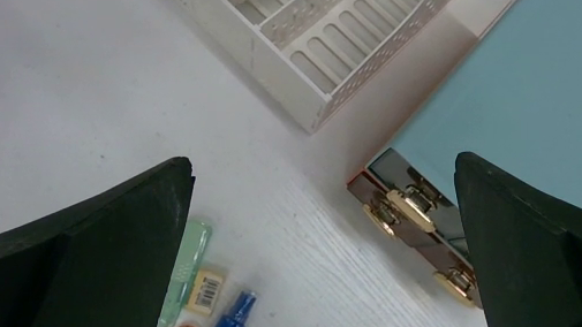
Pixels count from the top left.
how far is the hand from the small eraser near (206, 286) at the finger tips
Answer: About 26.3 centimetres
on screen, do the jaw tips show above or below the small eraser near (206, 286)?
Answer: Above
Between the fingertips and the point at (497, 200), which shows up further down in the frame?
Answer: The point at (497, 200)
